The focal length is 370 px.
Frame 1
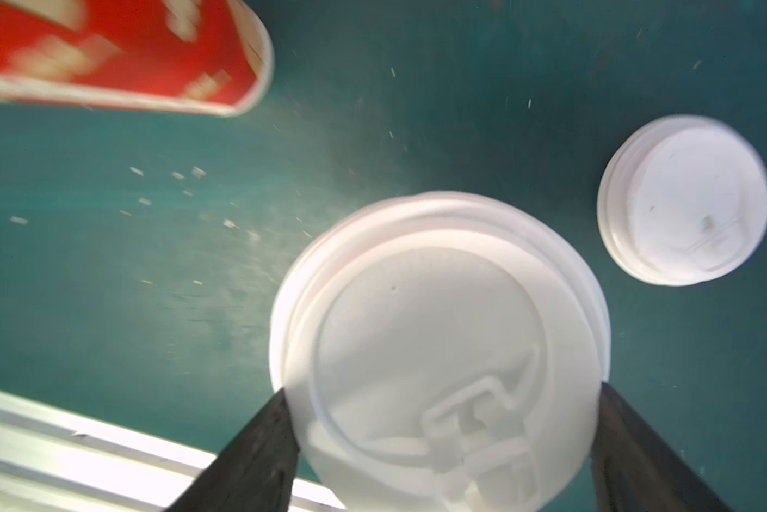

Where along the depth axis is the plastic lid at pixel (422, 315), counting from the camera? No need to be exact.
Around 86 millimeters.
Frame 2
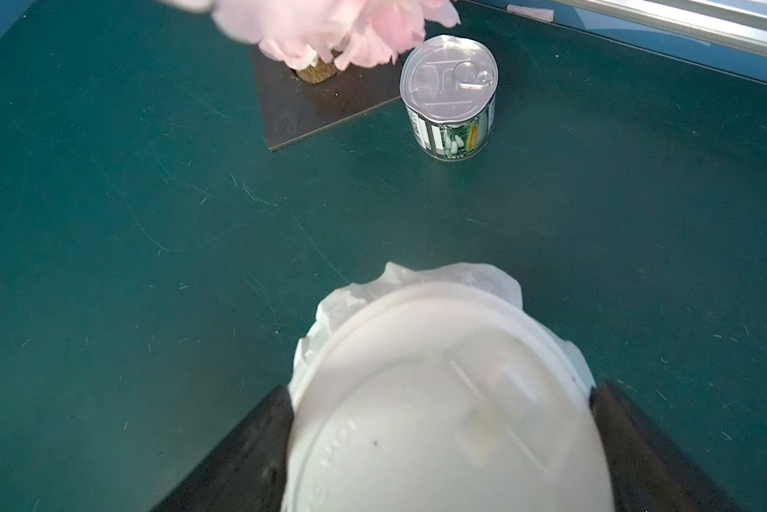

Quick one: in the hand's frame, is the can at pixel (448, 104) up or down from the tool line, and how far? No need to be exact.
29 millimeters up.
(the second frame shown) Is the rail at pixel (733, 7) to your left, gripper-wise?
Nope.
